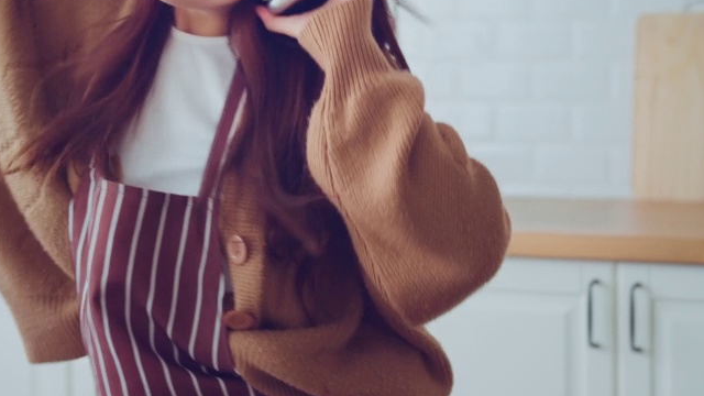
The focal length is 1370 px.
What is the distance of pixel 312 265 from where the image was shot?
112cm

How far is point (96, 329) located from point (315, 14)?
0.30 meters

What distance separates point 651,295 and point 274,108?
1.32 meters

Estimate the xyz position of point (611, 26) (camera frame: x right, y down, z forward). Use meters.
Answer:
(0.54, -0.35, 2.84)

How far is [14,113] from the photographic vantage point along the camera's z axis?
3.90 ft

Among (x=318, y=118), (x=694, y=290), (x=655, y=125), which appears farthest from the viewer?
(x=655, y=125)

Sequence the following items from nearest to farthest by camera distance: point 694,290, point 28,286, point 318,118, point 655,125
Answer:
point 318,118 → point 28,286 → point 694,290 → point 655,125

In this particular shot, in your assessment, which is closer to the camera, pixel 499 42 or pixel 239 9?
pixel 239 9

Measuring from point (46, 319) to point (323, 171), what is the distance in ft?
1.24

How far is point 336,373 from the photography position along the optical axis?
112 cm

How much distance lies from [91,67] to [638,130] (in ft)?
6.03

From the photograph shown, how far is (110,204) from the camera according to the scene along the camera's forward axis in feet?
3.60

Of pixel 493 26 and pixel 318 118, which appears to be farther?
pixel 493 26

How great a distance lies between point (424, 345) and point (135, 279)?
10.4 inches

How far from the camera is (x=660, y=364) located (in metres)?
2.28

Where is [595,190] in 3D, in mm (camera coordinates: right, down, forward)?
(509, -16, 2880)

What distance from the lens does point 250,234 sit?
1084 millimetres

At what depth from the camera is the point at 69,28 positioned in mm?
1243

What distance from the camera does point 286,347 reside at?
1.08 metres

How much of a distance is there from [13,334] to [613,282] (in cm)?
119

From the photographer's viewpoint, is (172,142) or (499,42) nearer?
(172,142)

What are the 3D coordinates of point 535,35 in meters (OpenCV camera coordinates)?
(0.39, -0.34, 2.90)

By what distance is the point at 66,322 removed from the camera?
1.26 m
